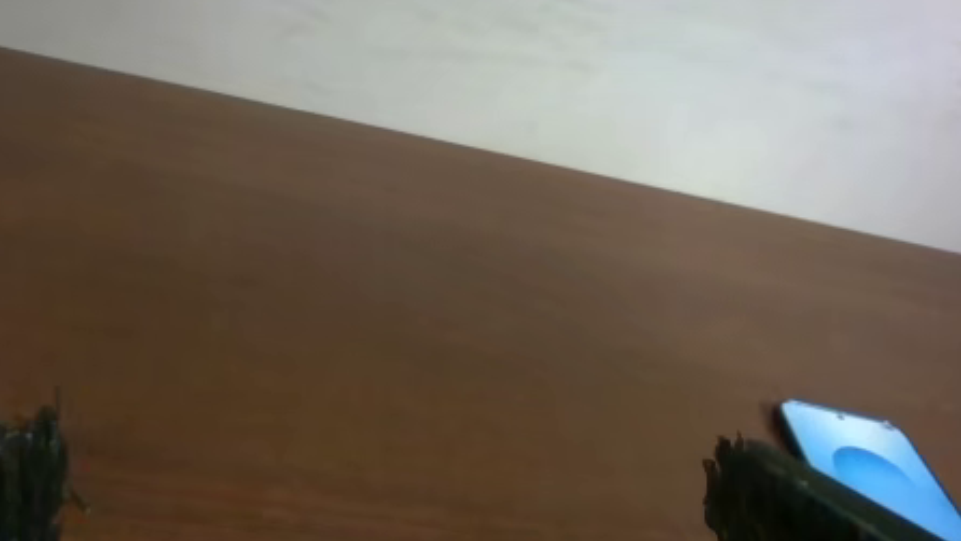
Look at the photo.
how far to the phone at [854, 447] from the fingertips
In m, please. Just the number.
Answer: 0.393
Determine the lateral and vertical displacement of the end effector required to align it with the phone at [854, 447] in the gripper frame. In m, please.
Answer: right by 0.251 and down by 0.208
